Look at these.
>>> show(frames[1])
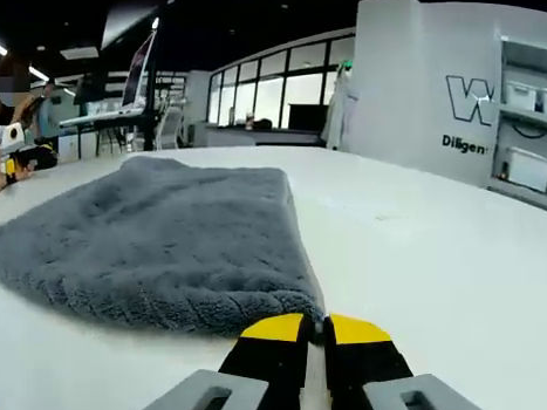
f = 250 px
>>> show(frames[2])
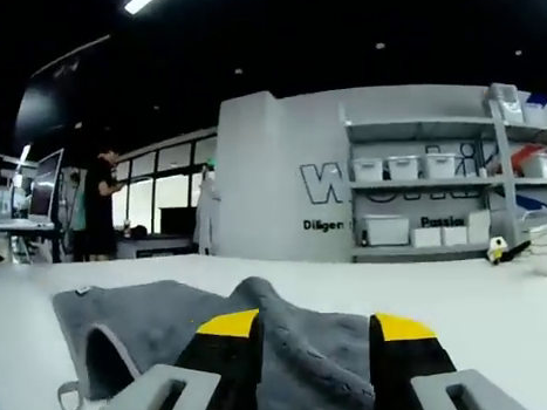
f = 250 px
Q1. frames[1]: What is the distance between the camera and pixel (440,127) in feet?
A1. approx. 6.4 ft

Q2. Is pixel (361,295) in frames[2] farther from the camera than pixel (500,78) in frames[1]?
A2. no

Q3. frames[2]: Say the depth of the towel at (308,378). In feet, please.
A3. approx. 0.6 ft

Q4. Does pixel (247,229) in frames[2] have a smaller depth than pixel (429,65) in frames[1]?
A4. no

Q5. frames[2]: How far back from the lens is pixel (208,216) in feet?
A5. approx. 9.2 ft

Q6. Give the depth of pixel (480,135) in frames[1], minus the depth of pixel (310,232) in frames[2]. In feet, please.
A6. -3.7 ft

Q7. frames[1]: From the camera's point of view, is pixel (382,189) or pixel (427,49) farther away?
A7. pixel (427,49)

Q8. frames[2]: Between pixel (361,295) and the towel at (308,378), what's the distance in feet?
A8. approx. 1.2 ft

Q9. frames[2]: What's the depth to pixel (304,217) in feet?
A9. approx. 9.1 ft

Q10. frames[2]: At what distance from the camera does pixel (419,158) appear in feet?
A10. approx. 6.4 ft

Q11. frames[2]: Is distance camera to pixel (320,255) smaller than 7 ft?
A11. no

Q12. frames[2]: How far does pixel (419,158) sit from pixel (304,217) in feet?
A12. approx. 4.6 ft

